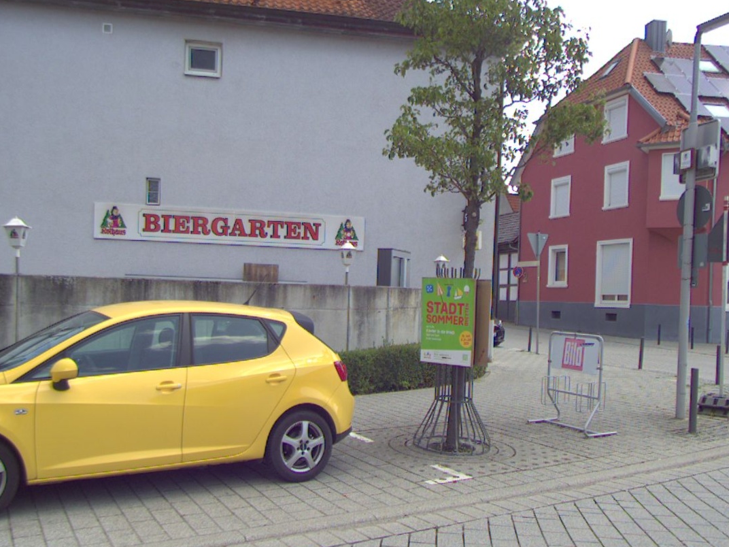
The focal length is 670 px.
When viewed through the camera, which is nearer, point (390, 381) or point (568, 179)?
point (390, 381)

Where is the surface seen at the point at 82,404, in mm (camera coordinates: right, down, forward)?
(-1980, 881, 4574)

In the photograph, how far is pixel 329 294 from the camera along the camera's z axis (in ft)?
36.0

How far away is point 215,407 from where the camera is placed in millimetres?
5087

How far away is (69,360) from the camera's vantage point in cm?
466

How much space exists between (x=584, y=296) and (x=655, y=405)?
873 inches

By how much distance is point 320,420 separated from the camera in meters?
5.62

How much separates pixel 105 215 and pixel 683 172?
11115 mm

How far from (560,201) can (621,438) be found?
88.7 feet

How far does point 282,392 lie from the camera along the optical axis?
539 cm

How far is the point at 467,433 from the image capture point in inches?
293

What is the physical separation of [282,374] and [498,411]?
165 inches

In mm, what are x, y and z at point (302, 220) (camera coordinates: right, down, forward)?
(-1433, -1166, 15346)

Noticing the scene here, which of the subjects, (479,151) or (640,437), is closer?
(479,151)

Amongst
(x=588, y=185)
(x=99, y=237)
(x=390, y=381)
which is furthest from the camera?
(x=588, y=185)

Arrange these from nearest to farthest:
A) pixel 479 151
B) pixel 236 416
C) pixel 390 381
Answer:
pixel 236 416
pixel 479 151
pixel 390 381

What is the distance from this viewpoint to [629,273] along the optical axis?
28.8 m

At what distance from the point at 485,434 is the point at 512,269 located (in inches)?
1151

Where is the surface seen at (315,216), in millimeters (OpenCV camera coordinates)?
(-1163, -1255, 15421)

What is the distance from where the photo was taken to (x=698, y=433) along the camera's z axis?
8001mm

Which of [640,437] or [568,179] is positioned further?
[568,179]

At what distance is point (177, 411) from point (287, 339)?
1.12 metres

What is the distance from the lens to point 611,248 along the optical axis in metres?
30.1
